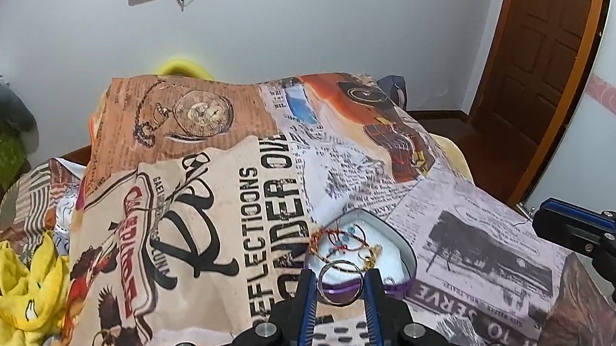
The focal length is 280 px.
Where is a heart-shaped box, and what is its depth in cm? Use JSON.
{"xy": [405, 253], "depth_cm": 25.3}
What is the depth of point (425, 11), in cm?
134.2
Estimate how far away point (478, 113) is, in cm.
194.9
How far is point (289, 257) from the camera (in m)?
0.264
